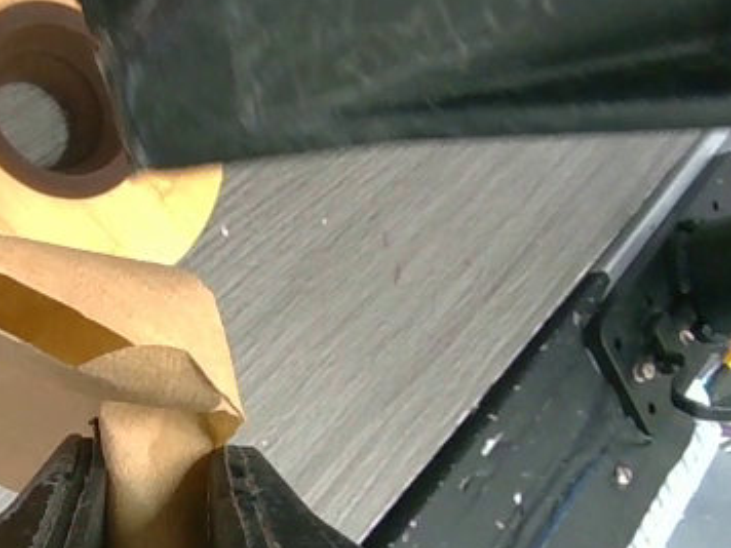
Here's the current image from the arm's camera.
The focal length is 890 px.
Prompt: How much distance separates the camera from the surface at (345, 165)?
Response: Somewhere near 37 cm.

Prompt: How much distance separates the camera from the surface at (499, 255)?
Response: Somewhere near 43 cm.

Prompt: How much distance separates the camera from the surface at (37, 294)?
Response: Somewhere near 11 cm.

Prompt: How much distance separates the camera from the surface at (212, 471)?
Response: Somewhere near 12 cm.

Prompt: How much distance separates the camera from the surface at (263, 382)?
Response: Somewhere near 32 cm.

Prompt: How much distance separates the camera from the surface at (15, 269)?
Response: Somewhere near 11 cm.

